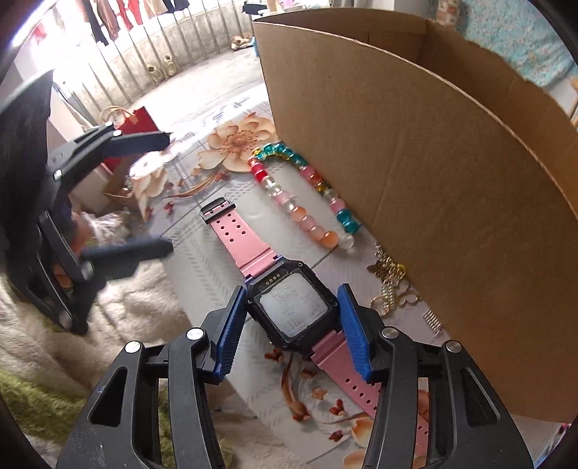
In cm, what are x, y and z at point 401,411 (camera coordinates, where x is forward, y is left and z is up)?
(3.9, -2.8, -4.6)

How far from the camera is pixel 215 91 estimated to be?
46.98 inches

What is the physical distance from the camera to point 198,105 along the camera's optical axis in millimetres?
1137

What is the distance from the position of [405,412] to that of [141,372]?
0.079 m

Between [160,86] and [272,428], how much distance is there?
2.510 meters

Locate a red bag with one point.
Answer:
[139,121]

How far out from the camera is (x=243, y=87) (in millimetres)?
1158

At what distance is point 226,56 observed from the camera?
1.547 meters

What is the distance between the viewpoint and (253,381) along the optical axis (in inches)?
4.86

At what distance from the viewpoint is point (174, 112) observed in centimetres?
115.3

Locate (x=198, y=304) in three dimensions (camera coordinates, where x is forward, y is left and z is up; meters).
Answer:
(0.146, 0.071, -0.049)

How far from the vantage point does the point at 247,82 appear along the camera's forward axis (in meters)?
1.182

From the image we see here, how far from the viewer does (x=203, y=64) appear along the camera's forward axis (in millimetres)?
1555
